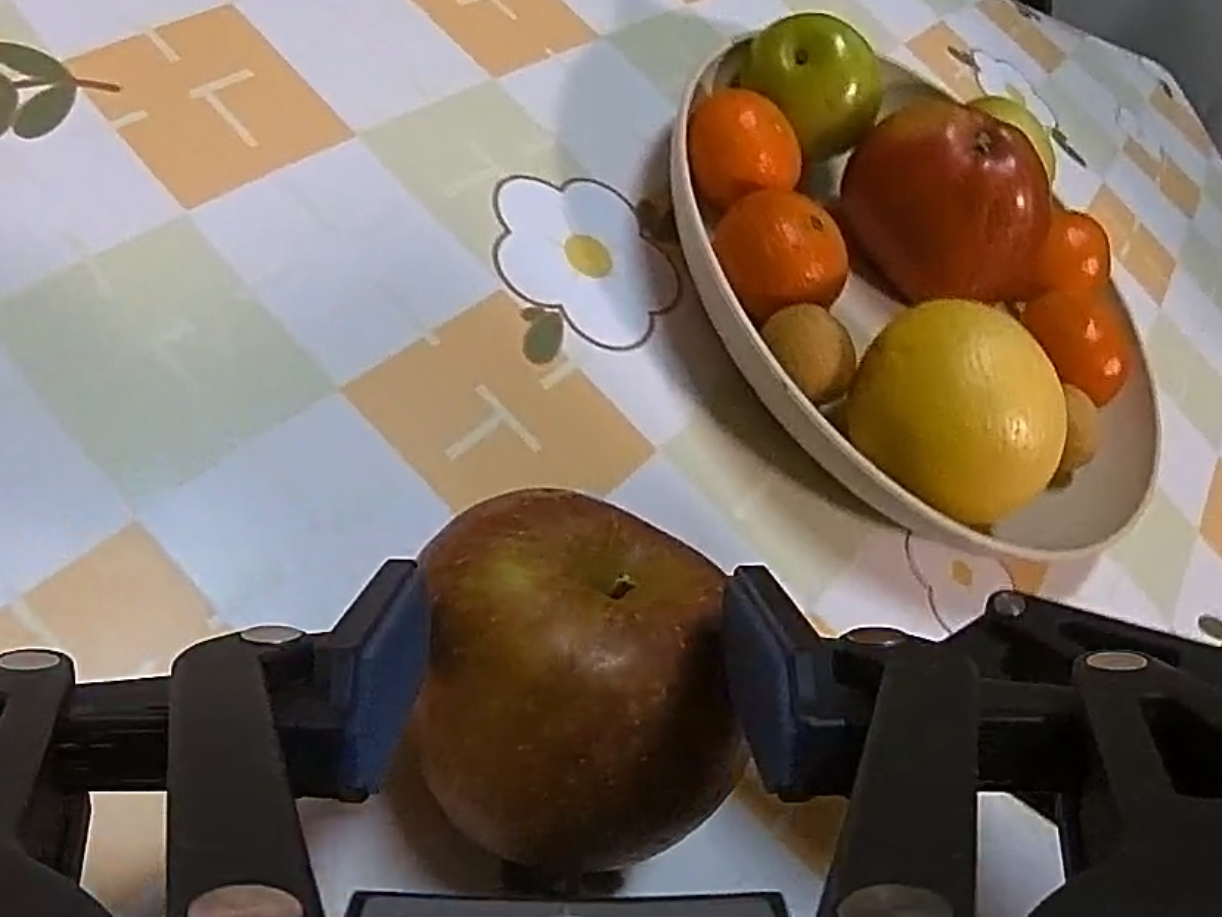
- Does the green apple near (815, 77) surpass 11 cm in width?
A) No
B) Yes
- A
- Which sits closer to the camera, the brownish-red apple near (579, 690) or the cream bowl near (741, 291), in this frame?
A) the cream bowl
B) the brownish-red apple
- B
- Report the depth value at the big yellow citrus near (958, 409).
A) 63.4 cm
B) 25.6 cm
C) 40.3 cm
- B
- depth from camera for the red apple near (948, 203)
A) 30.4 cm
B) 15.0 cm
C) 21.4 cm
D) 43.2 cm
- A
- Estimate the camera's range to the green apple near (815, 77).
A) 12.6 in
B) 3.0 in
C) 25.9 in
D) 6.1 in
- A
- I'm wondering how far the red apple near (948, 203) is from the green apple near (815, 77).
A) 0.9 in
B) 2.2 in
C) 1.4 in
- B
